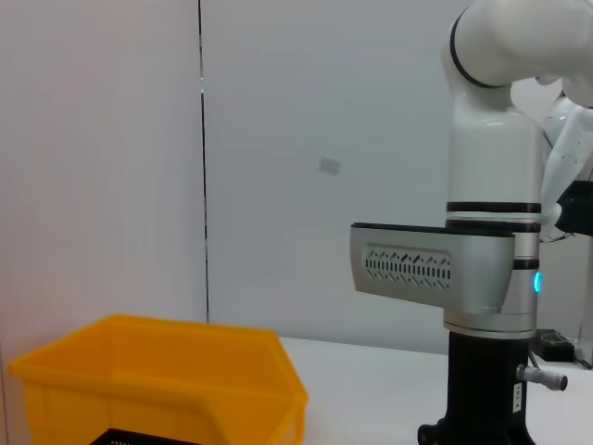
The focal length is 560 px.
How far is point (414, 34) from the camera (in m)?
0.77
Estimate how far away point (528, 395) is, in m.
0.67
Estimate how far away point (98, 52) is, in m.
0.63
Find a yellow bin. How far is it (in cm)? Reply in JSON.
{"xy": [200, 384], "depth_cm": 55.8}
